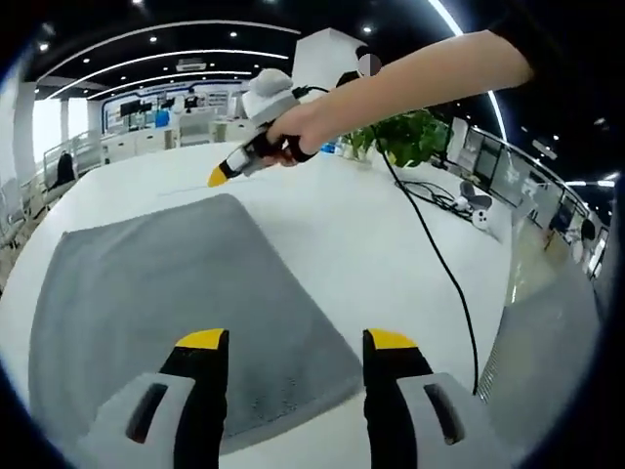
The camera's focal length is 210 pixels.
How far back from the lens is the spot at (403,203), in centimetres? Roughly 48.7 cm from the viewpoint.
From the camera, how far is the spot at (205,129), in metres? Around 2.149 m.
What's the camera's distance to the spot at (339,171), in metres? 0.641 m.
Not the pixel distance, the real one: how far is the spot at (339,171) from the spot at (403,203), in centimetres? About 24.6 cm.
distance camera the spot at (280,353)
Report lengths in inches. Maybe 6.1 in.
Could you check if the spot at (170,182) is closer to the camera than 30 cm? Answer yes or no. No
